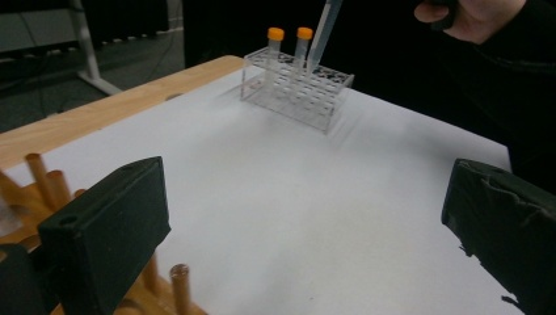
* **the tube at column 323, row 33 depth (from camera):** 0.290 m
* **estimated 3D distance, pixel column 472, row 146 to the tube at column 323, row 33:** 0.349 m
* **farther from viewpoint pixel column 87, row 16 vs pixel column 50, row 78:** pixel column 87, row 16
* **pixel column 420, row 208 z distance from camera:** 0.335 m
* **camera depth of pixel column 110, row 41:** 2.098 m
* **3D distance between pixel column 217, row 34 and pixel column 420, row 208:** 1.418 m
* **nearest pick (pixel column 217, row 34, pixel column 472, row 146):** pixel column 472, row 146
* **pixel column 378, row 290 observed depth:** 0.245 m
